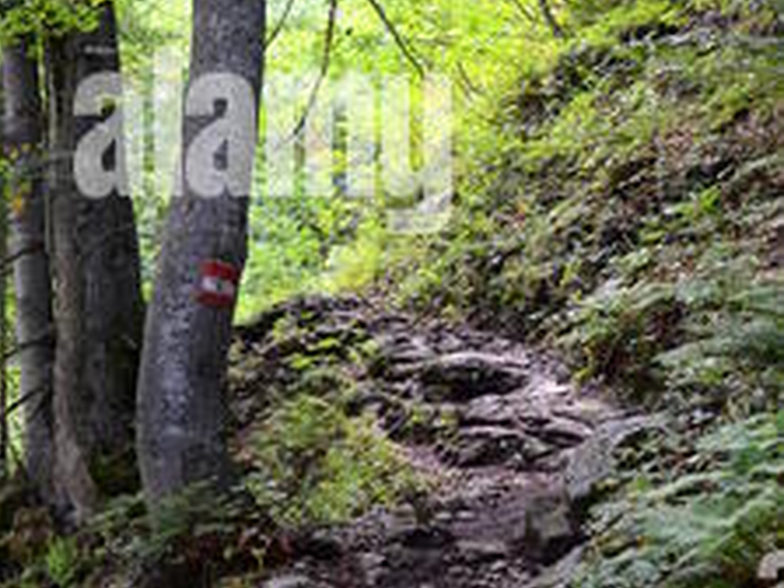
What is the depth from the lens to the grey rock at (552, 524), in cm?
594.1
